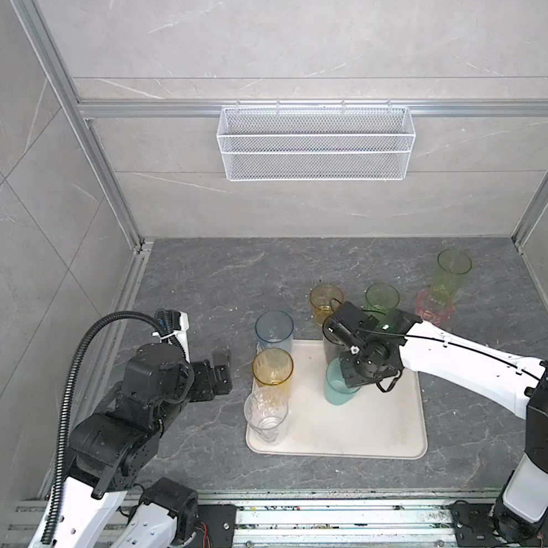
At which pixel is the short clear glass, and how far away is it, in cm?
(265, 417), 87.8 cm
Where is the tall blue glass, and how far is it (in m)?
(275, 324), 0.874 m
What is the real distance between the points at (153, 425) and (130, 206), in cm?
85.8
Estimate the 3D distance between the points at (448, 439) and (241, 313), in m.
0.575
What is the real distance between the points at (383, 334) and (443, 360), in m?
0.096
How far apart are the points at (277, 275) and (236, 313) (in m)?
0.165
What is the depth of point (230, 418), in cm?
88.4
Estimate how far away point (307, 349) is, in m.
0.984
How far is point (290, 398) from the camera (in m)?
0.921
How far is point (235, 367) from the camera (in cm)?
96.2
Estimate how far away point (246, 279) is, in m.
1.141
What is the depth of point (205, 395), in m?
0.614
